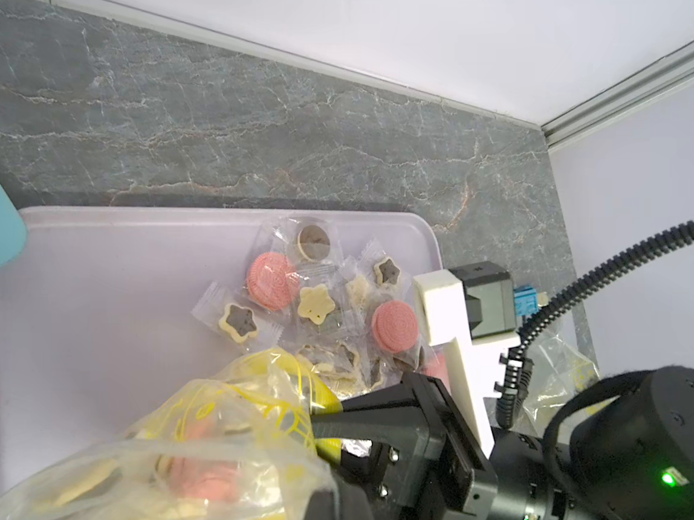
How much distance lies between the desk seen at x=118, y=115 and the surface at x=645, y=107, point to point? Use centimeters.
=> 66.7 cm
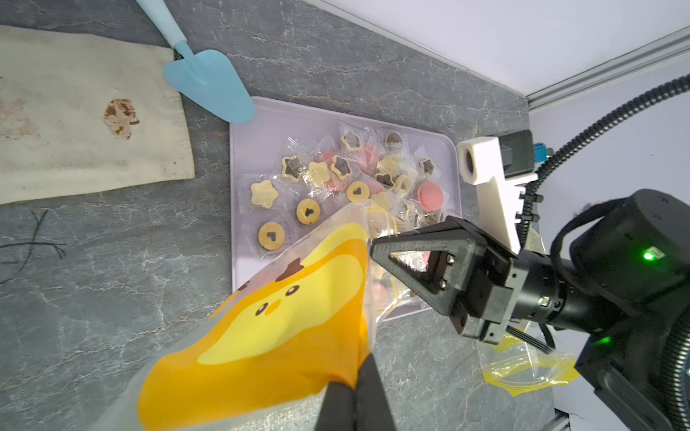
How much distance lies between the surface at x=438, y=355 and the surface at x=418, y=240, point to point? Use centimeters.
=> 31.9 cm
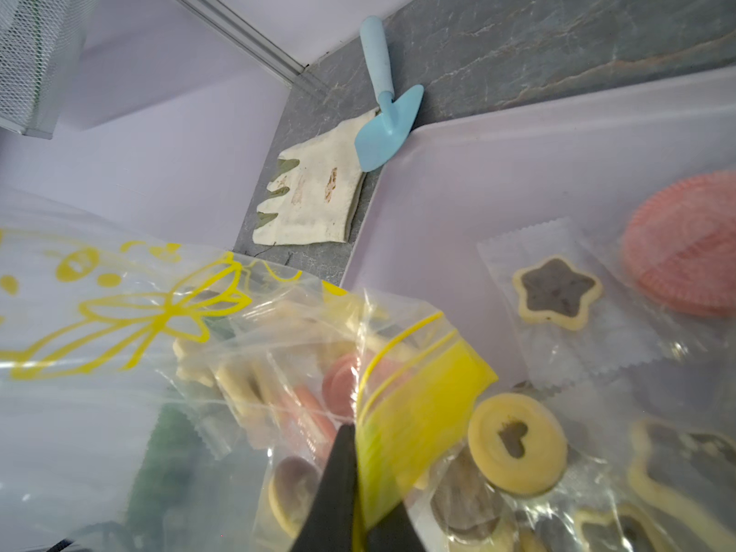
How much distance lies between the glove seen at x=316, y=200 and the surface at x=165, y=216, point to point? Use centimeters.
=> 38.7 cm
